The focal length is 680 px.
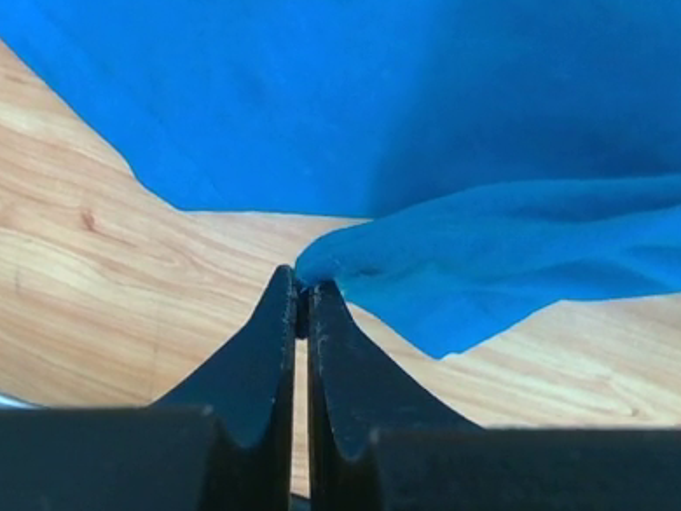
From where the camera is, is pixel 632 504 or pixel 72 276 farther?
pixel 72 276

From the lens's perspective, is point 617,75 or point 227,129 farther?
point 227,129

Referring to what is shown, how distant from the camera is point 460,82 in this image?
9.17 inches

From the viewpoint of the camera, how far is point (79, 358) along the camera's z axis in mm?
283

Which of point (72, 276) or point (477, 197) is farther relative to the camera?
point (72, 276)

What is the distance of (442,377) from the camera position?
0.880ft

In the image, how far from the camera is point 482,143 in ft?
0.781

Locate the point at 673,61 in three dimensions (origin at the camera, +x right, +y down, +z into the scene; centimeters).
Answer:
(10.9, -6.3, 22.2)

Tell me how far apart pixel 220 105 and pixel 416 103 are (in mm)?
70

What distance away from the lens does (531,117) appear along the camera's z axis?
0.234 m

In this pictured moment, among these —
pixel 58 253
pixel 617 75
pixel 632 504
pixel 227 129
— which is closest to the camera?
pixel 632 504

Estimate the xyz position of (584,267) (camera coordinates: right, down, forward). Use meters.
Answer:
(0.083, 0.004, 0.237)

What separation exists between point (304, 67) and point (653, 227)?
128 mm

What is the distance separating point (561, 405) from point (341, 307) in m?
0.173

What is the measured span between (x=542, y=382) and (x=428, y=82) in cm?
12.1

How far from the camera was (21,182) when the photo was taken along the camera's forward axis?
0.861 ft

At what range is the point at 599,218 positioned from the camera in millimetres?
226

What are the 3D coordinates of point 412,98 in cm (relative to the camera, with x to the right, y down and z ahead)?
(2.5, -5.5, 23.7)

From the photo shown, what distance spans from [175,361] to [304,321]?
0.577 feet

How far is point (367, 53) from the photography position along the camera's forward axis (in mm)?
233

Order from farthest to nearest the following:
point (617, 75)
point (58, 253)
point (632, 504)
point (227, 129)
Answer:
point (58, 253) → point (227, 129) → point (617, 75) → point (632, 504)

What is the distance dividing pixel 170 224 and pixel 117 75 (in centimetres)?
5.9

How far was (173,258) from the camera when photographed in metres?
0.265
